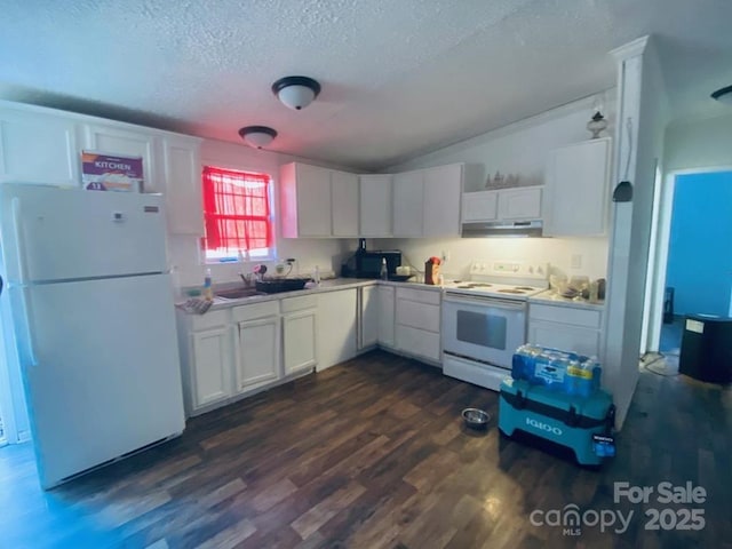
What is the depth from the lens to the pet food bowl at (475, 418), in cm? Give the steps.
Edge pixels: (461, 417), (490, 417)
Real size parallel to the image plane ≈ 22.2 cm
Apparent size = 490 − 461 = 29 px
Focal length ≈ 330 px
Distance from the camera = focal length × real size ÷ apparent size = 330 × 22.2 ÷ 29 = 252.6 cm
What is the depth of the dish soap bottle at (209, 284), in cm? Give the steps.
Edge pixels: (206, 268), (209, 300)
Real size parallel to the image plane ≈ 27.4 cm
Apparent size = √((209 − 206)² + (300 − 268)²) = 32 px
Distance from the camera = focal length × real size ÷ apparent size = 330 × 27.4 ÷ 32 = 282.6 cm
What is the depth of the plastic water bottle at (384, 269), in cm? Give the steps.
Edge pixels: (384, 257), (384, 280)
Real size parallel to the image plane ≈ 29.1 cm
Apparent size = 280 − 257 = 23 px
Distance from the camera = focal length × real size ÷ apparent size = 330 × 29.1 ÷ 23 = 417.5 cm
